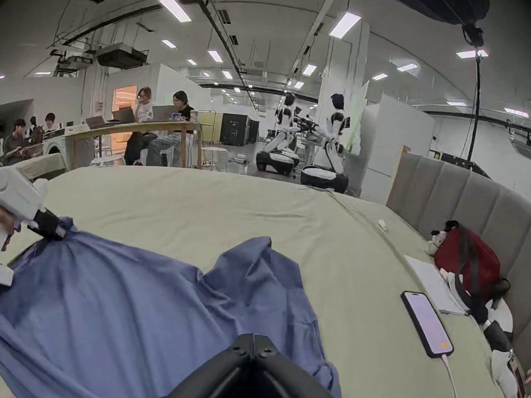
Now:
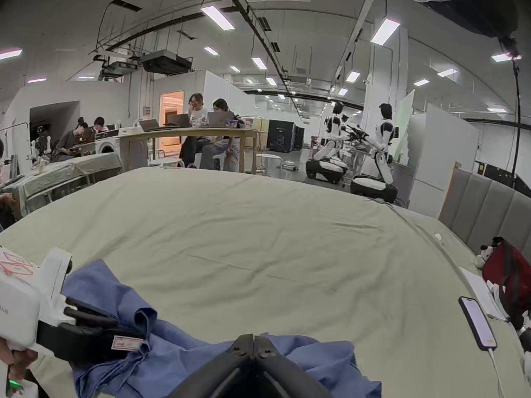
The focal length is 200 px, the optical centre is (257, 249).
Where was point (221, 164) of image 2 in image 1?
[168, 160]
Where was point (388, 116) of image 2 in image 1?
[340, 106]
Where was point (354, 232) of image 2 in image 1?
[274, 223]
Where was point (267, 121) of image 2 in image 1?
[221, 114]
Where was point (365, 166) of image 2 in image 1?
[317, 157]
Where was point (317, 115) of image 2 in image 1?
[273, 109]
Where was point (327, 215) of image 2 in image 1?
[248, 206]
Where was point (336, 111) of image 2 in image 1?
[287, 102]
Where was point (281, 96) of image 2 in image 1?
[237, 89]
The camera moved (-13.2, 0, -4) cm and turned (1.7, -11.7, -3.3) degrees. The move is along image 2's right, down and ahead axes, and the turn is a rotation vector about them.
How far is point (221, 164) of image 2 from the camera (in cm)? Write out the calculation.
Match in image 1: (168, 160)
Lens distortion: too large to triangulate
Depth: about 265.4 cm
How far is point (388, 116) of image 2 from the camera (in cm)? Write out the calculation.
Match in image 1: (340, 106)
Lens distortion: too large to triangulate
Depth: about 200.2 cm
